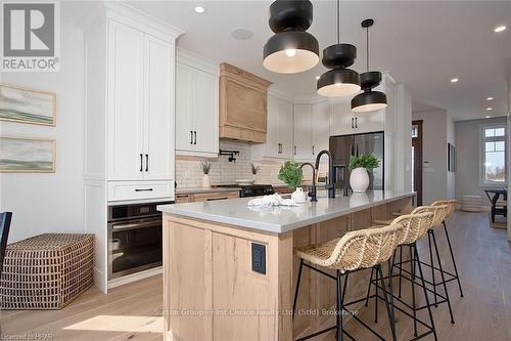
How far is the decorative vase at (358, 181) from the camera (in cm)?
285.0
